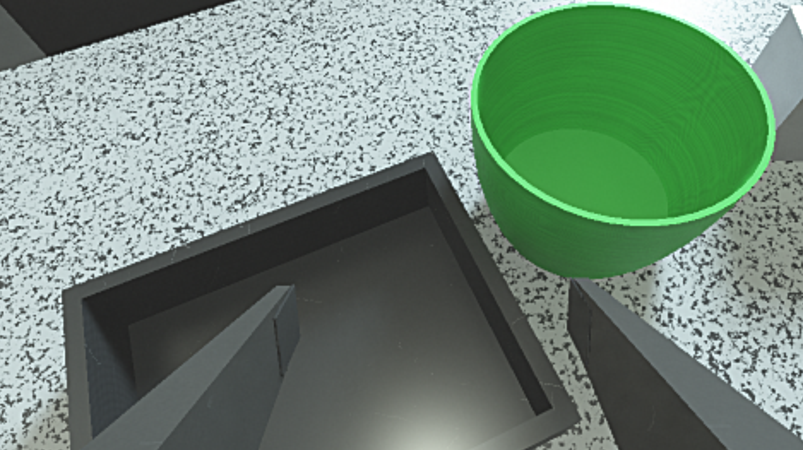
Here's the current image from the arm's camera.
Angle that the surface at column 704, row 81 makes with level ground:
86 degrees
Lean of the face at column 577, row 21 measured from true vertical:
1 degree
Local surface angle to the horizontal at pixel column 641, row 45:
86 degrees
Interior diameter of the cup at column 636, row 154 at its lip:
81 millimetres
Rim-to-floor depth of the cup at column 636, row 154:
53 millimetres
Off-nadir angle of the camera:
29 degrees
